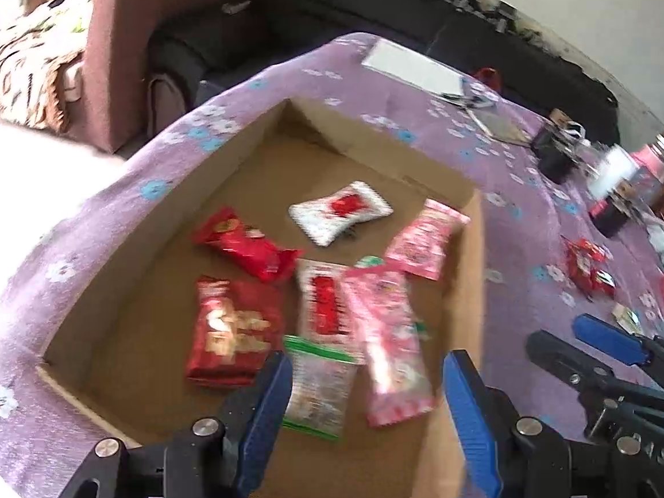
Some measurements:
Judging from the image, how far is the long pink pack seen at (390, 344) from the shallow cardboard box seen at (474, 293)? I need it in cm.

~7.9cm

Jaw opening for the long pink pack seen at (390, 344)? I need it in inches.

~1.5in

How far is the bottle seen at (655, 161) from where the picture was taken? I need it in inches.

~21.3in

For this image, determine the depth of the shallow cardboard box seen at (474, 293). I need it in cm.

~24.1cm

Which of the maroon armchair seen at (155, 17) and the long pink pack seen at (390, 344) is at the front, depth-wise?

The long pink pack

